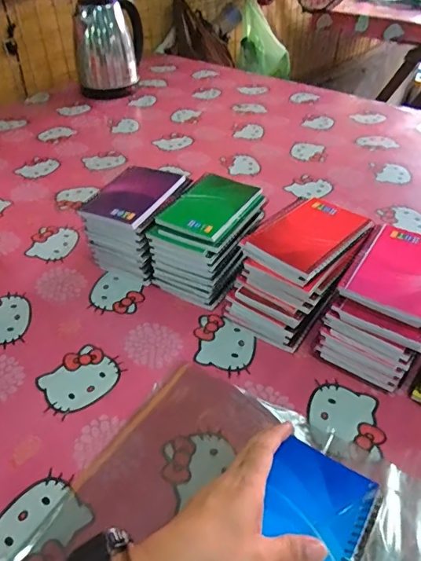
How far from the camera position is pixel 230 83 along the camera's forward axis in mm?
1222

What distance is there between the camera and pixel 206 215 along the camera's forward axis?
560 mm

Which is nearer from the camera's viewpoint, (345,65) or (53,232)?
(53,232)

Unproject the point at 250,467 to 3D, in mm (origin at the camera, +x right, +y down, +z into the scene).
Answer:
(29, 132, 318)

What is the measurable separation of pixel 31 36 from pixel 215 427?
3.787ft

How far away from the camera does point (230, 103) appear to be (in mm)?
1117

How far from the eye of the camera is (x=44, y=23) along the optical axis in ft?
3.813

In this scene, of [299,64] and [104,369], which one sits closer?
[104,369]

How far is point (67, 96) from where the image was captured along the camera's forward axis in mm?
1131

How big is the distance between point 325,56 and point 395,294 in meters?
2.355

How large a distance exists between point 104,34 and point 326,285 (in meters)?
0.953

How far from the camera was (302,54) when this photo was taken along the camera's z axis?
7.484 ft

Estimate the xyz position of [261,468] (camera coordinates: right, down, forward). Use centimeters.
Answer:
(3.6, 13.4, 31.9)

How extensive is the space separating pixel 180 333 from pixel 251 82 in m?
0.932

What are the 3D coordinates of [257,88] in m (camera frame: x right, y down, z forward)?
(0.123, -0.505, 1.181)

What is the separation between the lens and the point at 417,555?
0.351 m

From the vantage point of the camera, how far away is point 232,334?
534 mm

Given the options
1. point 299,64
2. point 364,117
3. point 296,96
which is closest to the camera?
point 364,117

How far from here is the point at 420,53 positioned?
183.9cm

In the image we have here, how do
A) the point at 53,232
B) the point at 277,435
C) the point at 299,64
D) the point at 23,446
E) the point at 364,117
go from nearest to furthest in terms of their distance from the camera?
the point at 277,435 < the point at 23,446 < the point at 53,232 < the point at 364,117 < the point at 299,64

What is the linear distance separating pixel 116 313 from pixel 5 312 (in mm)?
139

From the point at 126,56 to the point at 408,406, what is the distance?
3.553 ft

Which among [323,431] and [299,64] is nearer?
[323,431]
